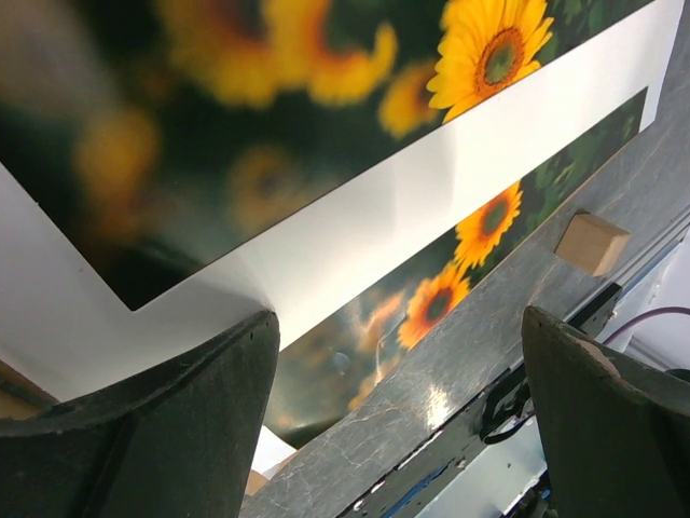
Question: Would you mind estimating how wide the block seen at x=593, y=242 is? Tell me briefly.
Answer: To fit around the block seen at x=593, y=242, the fingers should spread 3.7 cm.

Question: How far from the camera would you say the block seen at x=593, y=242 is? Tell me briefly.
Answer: The block seen at x=593, y=242 sits 28.9 cm from the camera.

